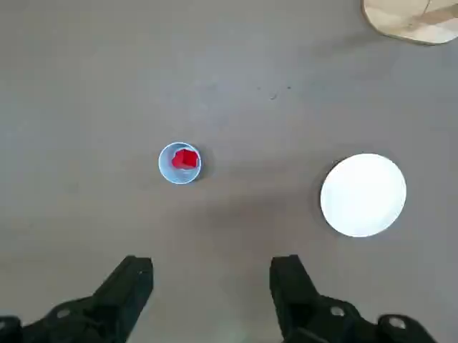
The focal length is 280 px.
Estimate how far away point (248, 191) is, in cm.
59.6
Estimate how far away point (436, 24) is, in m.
0.53
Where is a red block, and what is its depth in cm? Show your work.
Location: (184, 160)
Edges: (173, 157), (198, 160)
Size in the image = √((198 − 173)² + (160 − 157)²) = 25 px
Actual size ≈ 4.9 cm
Depth = focal length × actual size ÷ size in the image = 280 × 4.9 ÷ 25 = 54.9 cm
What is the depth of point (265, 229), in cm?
61.3
